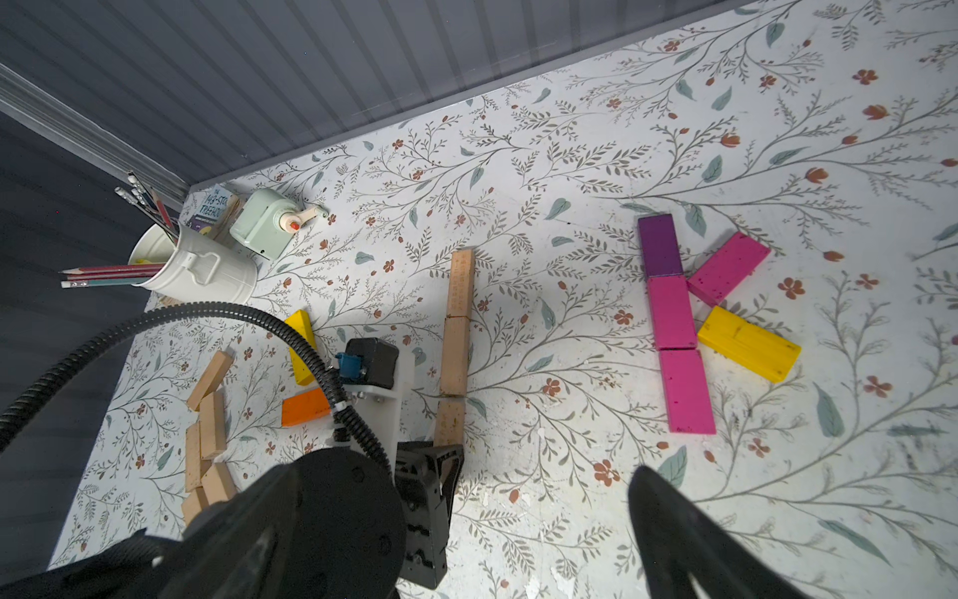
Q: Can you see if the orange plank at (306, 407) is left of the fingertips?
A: Yes.
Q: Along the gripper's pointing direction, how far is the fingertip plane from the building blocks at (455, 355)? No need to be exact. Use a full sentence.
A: Ignoring sideways offset, the building blocks at (455, 355) are ahead of the fingertips along the tool axis by 22 cm.
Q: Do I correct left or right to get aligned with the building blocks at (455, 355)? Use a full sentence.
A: The building blocks at (455, 355) are positioned to the gripper's left.
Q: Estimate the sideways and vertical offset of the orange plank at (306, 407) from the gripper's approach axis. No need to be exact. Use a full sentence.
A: In the end effector's frame, pointing the fingers straight at the orange plank at (306, 407) calls for a shift of 19 cm to the left and 20 cm down.
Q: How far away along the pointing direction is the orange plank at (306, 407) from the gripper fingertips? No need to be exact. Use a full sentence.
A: The forward distance from the fingertips along the gripper's pointing direction to the orange plank at (306, 407) is 23 cm.
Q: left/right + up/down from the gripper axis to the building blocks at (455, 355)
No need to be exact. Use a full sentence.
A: The alignment correction needed for the building blocks at (455, 355) in the gripper's own frame is 1 cm to the left and 12 cm down.
